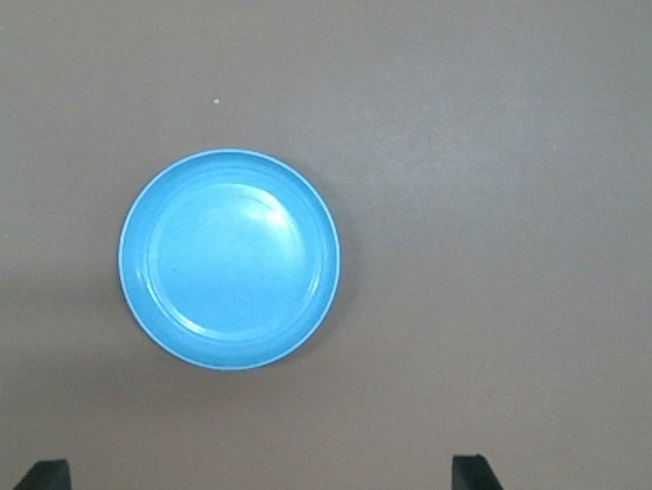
(1) From the camera, how far is point (505, 221), in centimetres? No need to be exact. Number only.
Solution: 60
(2) Tell me the distance from the viewpoint to point (522, 433). (in centimetres) No need to be exact. Number only.
Solution: 61
(3) How far away does point (462, 107) sit from the point where this was shot, in centimetres? No need to be exact. Number only.
Solution: 59
(4) I'd like the distance from the camera to point (64, 229). (in centimetres) No need to be exact. Number only.
Solution: 59
(5) what is distance of point (363, 151) to the camera
(in centimetres) No need to be exact. Number only.
Solution: 59
(6) Calculate the distance from point (462, 107) to point (184, 169). (in centimetres) No need to be exact. Number only.
Solution: 26
